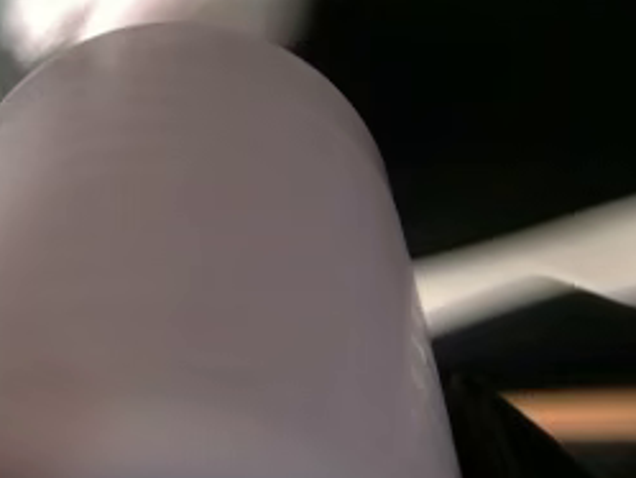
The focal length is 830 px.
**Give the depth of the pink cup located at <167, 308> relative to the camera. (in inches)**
3.0

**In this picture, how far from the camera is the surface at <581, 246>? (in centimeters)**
22.3

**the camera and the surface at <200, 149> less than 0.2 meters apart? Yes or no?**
yes

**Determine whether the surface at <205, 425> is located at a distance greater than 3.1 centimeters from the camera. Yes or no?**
yes

